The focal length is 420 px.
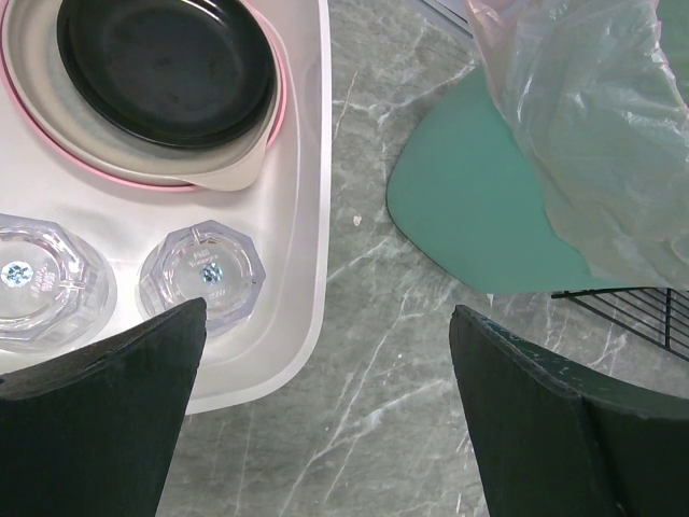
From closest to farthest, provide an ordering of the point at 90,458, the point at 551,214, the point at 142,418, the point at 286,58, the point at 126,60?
the point at 90,458, the point at 142,418, the point at 551,214, the point at 126,60, the point at 286,58

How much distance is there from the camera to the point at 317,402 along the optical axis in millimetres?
360

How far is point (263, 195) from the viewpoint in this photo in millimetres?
358

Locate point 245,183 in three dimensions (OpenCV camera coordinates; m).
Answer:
(-0.074, -0.059, 0.322)

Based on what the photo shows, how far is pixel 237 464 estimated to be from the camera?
0.325 meters

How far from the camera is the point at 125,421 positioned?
96mm

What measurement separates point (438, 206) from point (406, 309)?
0.112 metres

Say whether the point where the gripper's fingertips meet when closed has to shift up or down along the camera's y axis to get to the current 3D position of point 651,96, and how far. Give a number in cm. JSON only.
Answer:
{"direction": "up", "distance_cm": 9.2}

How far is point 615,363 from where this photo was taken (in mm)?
536

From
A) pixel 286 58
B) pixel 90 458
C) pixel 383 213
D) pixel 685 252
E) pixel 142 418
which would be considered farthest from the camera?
pixel 383 213

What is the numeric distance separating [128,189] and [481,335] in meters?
0.295

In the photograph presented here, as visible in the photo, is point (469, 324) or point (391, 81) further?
point (391, 81)

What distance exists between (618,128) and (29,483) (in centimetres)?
25.0

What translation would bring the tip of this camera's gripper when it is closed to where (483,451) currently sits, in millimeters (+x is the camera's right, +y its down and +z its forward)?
(43, 33, -38)

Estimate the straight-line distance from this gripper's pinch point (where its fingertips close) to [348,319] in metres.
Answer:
0.239

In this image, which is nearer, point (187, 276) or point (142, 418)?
point (142, 418)

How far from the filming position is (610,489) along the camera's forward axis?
6.2 cm

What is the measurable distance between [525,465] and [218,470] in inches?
11.51

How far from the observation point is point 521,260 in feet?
1.111

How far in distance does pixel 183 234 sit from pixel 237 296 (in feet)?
0.160

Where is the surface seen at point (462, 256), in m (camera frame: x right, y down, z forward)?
(0.109, -0.004, 0.386)

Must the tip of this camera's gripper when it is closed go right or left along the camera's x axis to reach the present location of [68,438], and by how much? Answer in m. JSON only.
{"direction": "left", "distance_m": 0.044}

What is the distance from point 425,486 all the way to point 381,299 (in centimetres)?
17.9

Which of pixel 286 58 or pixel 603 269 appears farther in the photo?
pixel 286 58

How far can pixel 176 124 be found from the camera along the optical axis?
0.314 m

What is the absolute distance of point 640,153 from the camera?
202 millimetres

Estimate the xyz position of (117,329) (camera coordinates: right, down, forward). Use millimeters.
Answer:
(-162, 49, 300)
